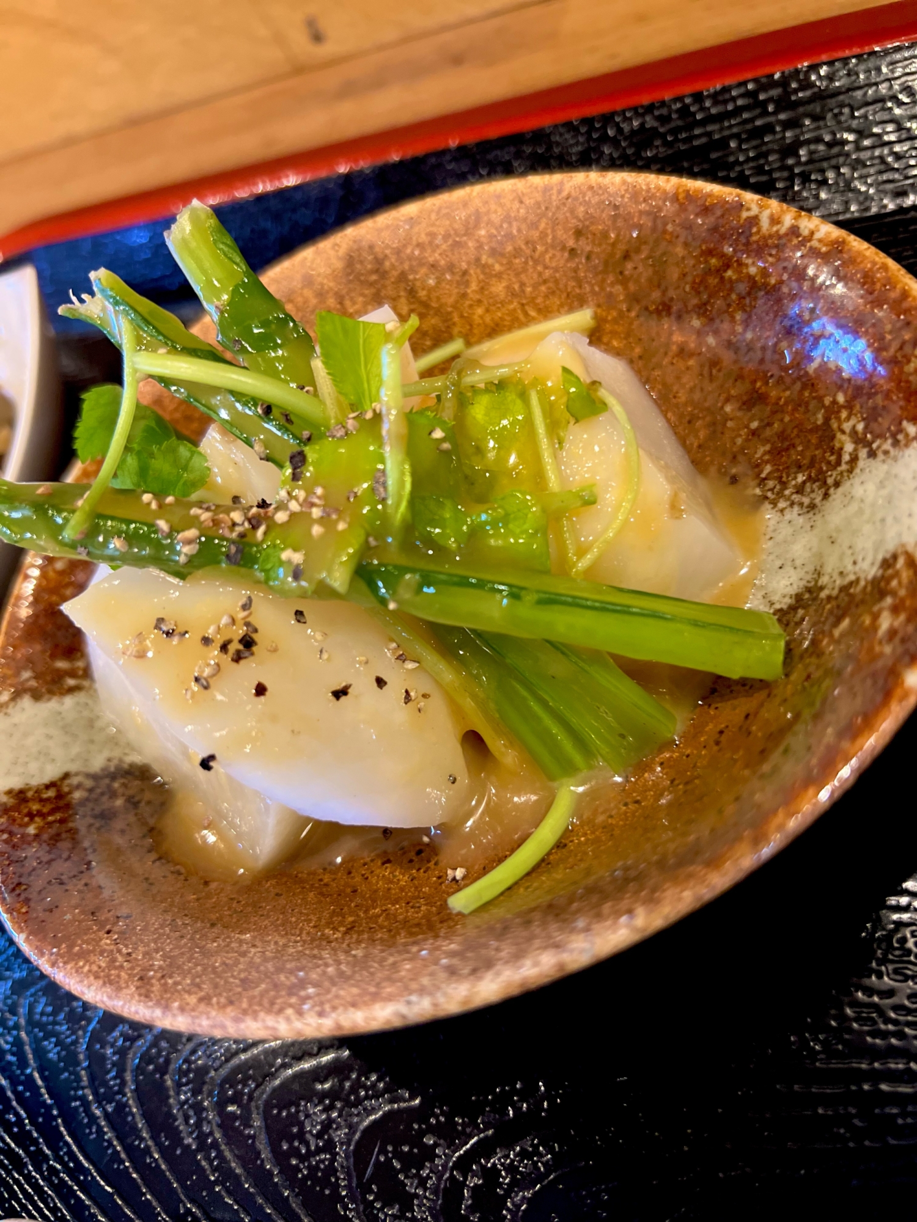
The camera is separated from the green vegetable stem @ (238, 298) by 6.3 inches.
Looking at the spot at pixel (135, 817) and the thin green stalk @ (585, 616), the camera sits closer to the thin green stalk @ (585, 616).
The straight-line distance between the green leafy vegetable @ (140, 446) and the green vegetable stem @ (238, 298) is 1.0 inches.
